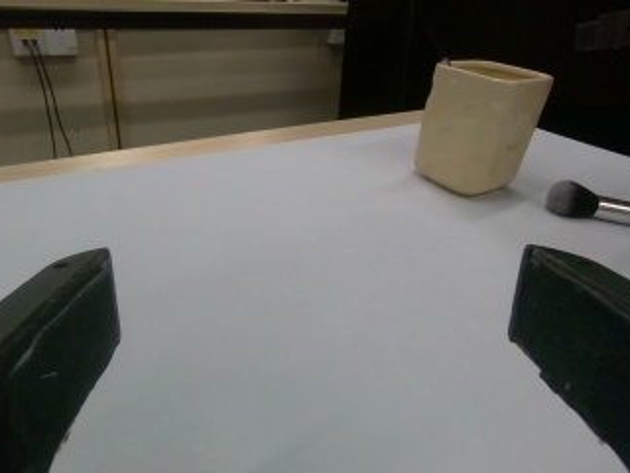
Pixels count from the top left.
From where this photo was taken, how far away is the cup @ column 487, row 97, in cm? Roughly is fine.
35

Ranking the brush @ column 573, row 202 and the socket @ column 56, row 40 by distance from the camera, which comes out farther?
socket

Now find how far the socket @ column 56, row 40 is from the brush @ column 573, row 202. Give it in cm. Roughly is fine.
133

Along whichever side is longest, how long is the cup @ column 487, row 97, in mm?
136

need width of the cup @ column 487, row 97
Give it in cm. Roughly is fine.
10

